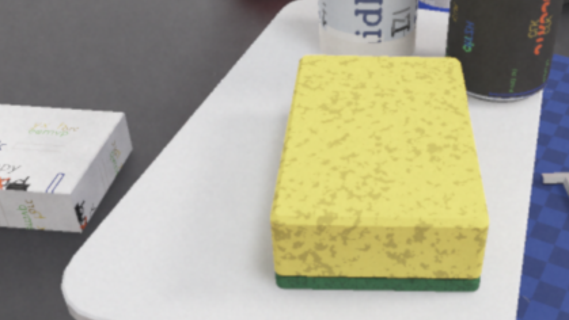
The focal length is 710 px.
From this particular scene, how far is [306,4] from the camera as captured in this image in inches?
17.04

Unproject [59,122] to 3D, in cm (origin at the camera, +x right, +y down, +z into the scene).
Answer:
(-13.5, -2.3, 45.4)

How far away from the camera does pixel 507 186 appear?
28.7cm

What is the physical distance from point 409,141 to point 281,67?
131 mm

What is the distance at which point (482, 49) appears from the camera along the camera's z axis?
0.32 meters

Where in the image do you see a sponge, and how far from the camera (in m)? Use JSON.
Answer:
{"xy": [379, 179], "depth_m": 0.242}

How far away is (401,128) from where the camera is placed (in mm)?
266

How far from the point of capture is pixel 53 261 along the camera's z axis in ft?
1.31

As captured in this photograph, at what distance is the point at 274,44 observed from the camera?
0.39 metres

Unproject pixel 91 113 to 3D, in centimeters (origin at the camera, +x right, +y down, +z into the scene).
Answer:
(-11.8, -3.0, 46.1)

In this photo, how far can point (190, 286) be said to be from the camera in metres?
0.26

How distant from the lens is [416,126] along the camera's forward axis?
0.27 metres
